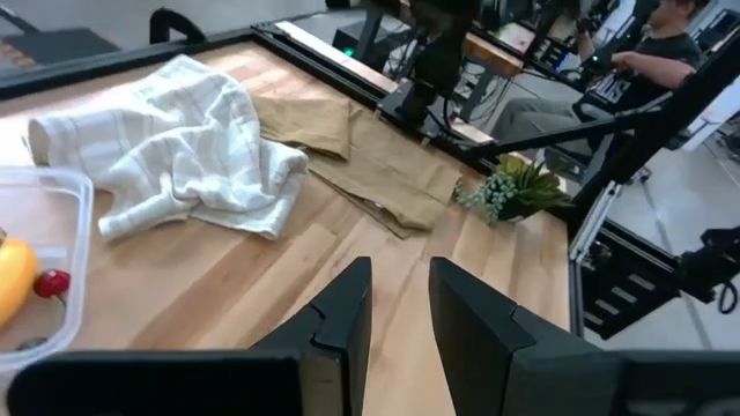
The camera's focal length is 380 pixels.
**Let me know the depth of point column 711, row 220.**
Close to 146.5in.

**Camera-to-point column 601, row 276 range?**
Depth: 29.2in.

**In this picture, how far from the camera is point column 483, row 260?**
21.6in from the camera.

